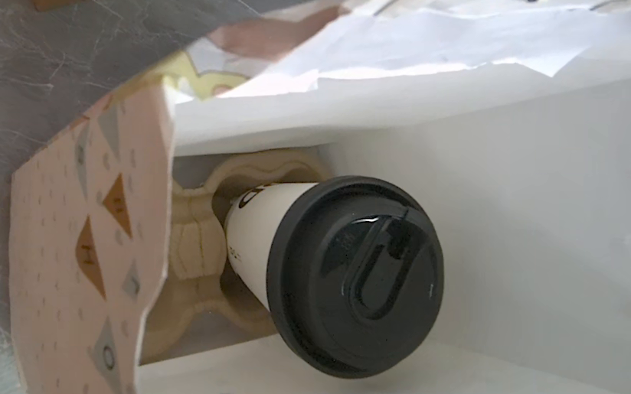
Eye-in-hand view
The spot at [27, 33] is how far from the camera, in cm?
It's about 29.3cm away.

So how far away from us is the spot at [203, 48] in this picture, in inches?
Roughly 3.5in.

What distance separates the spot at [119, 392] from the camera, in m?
Roughly 0.099m.

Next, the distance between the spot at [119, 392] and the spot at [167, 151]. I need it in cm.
Somewhere around 4.8cm.

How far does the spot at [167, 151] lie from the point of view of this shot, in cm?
Its depth is about 8.3cm.

